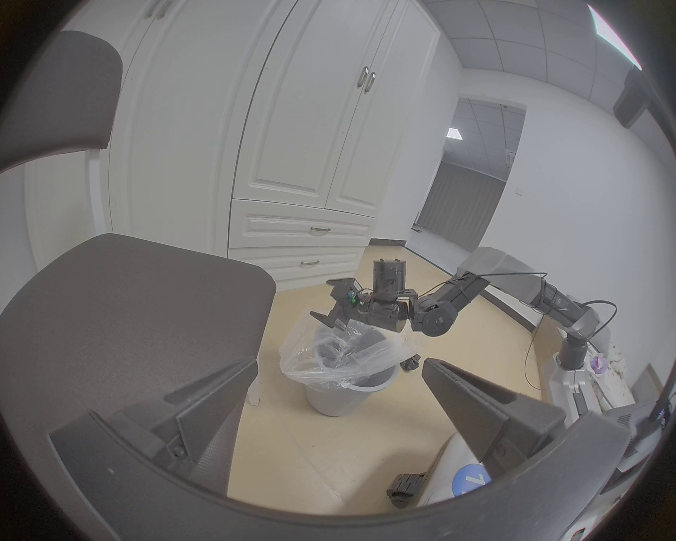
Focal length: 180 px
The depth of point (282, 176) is 602 mm.
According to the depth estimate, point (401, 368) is 701 mm from the camera.
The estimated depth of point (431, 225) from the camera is 5995 mm.
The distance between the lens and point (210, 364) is 114 mm.
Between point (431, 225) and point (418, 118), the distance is 5197 mm.
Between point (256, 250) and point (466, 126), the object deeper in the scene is point (466, 126).
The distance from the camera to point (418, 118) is 1451 mm.
